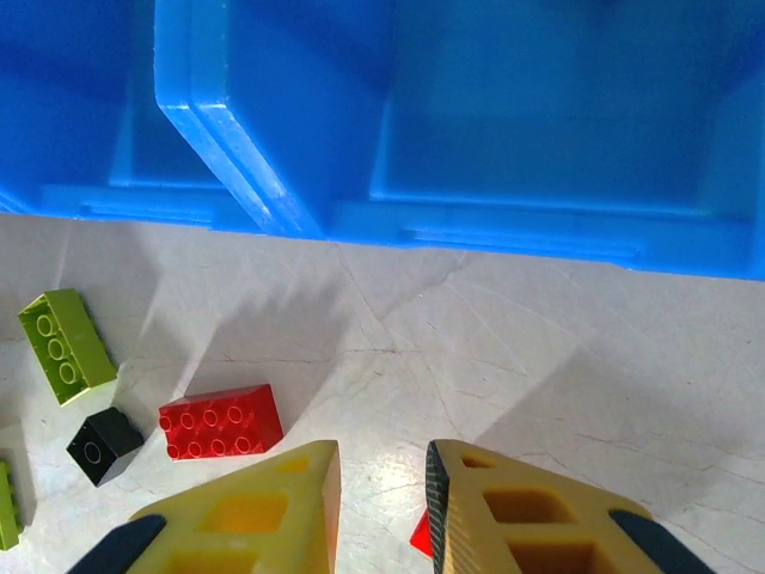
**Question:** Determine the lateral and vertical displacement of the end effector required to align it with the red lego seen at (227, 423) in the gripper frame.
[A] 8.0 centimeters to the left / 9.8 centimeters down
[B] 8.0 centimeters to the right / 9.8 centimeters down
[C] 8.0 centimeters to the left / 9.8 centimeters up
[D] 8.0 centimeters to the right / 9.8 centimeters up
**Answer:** A

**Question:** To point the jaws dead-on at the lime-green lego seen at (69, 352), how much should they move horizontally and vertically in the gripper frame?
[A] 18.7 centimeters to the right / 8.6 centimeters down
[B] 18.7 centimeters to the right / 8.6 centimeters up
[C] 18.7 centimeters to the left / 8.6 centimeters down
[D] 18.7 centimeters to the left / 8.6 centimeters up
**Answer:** C

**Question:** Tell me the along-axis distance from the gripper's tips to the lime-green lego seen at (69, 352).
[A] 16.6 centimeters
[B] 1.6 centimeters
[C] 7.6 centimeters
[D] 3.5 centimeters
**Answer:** A

